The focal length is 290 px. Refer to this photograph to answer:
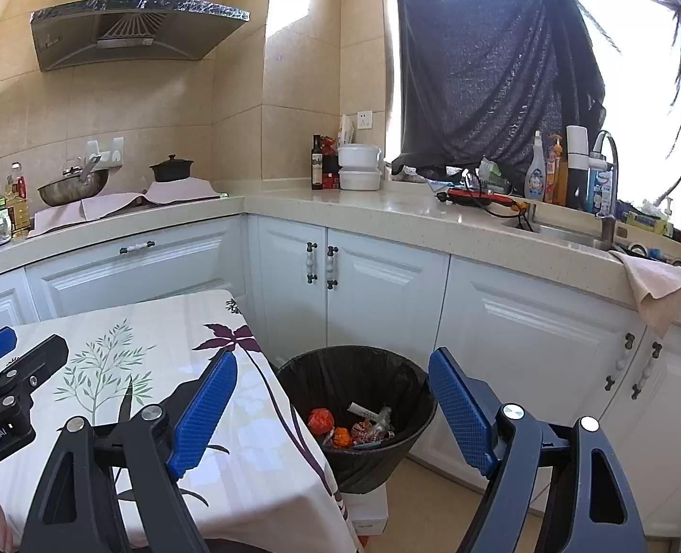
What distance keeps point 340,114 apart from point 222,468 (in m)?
1.443

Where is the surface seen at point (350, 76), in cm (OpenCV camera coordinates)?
(5.6, -96.3, 117.8)

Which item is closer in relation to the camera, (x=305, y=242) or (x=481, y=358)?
(x=481, y=358)

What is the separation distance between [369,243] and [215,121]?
113.4 cm

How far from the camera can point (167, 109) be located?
108.2 centimetres

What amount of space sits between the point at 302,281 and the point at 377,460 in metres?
0.621

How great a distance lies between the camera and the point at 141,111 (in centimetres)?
98.7

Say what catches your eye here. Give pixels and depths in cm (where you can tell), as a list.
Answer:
- black-lined trash bin (356, 374): 56.8 cm
- beige towel (657, 292)
- wok (72, 189)

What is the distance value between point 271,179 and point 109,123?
86.0cm

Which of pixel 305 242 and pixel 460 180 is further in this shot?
pixel 460 180

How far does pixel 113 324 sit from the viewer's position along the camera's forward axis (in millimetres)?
457

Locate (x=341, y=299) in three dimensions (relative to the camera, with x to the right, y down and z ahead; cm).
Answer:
(0.4, 6.1, 79.6)

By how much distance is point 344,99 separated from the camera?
124.3 centimetres

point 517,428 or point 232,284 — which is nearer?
point 517,428

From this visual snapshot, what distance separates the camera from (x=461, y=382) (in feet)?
0.295

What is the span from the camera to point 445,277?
1.894ft

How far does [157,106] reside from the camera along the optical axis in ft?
3.406

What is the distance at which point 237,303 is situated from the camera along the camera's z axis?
1083 mm
